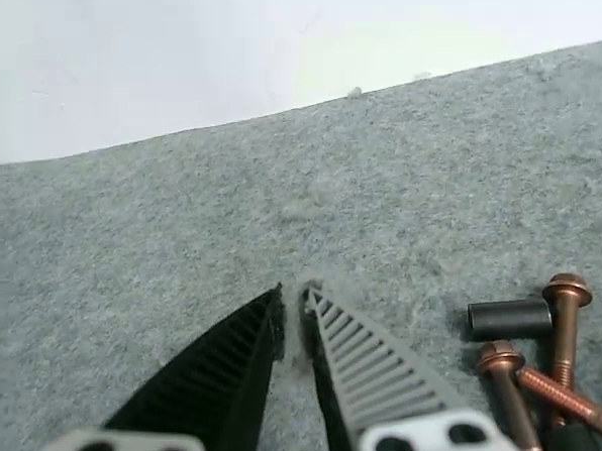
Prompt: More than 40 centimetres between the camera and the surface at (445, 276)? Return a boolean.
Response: False

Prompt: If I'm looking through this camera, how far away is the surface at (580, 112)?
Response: Around 33.1 centimetres.

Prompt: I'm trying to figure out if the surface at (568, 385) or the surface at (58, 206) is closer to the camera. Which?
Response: The surface at (568, 385).

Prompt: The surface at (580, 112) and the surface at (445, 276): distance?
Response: Around 18.4 centimetres.

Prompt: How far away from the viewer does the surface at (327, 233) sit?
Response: Around 30.2 centimetres.

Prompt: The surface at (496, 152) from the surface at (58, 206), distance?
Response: Around 37.6 centimetres.

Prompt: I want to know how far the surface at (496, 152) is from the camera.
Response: Around 32.0 centimetres.

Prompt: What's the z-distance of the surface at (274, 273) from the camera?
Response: Around 28.7 centimetres.

